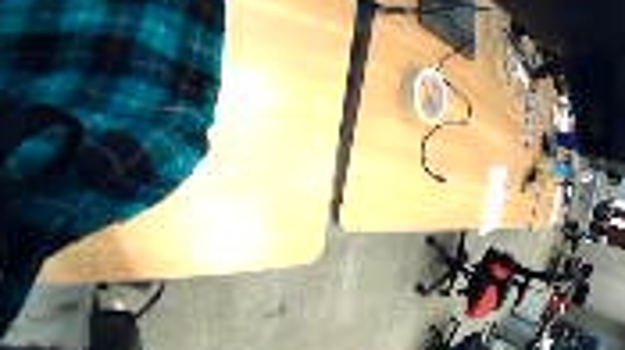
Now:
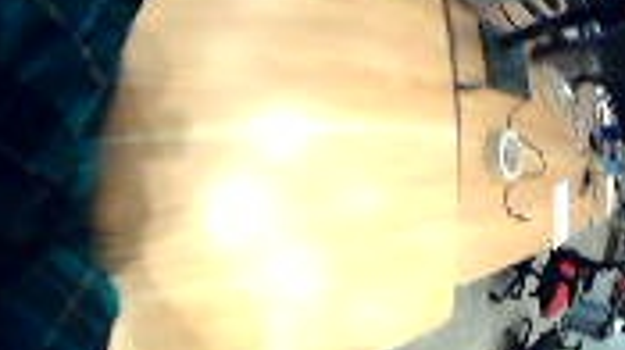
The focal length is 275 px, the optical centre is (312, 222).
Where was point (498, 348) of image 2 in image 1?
[420, 343]
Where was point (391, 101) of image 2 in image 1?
out of view
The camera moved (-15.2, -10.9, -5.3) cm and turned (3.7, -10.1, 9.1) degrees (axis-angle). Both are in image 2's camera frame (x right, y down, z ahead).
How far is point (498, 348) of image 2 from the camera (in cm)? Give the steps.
Match in image 1: (420, 343)
Lens distortion: too large to triangulate
Depth ≈ 218.8 cm
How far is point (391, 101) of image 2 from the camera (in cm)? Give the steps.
Match in image 1: out of view, so can't triangulate
Depth ≈ 33.4 cm
